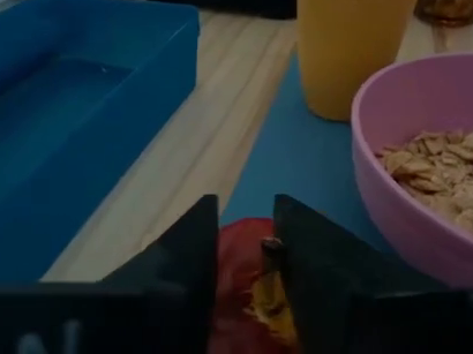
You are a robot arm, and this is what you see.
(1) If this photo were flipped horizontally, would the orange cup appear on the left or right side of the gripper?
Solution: left
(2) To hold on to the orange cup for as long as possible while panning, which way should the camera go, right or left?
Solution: right
